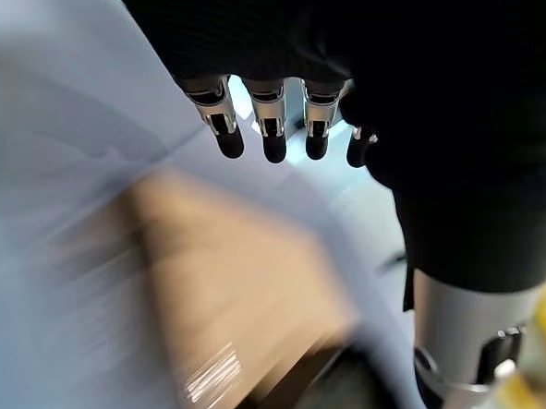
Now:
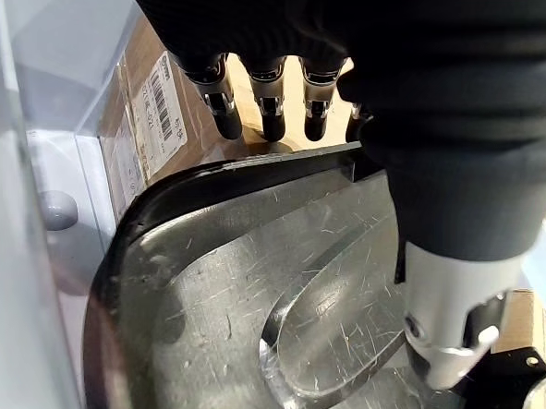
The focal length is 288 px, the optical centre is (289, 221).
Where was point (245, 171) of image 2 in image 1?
moved
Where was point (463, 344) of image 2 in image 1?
on the gripper
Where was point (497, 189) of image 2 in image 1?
on the gripper
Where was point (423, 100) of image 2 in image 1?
on the gripper
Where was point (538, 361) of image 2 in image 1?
out of view
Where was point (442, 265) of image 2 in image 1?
on the gripper
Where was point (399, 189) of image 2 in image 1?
on the gripper
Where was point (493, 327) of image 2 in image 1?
on the gripper
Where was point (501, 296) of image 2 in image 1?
on the gripper
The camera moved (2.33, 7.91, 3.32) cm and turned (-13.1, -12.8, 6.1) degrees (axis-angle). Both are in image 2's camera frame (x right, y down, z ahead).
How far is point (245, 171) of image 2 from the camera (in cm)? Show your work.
In image 1: it moved, so can't triangulate
Depth by eye: about 11.0 cm
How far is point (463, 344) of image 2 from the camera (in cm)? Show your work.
In image 1: it moves with the camera, so can't triangulate
Depth by eye: about 7.4 cm
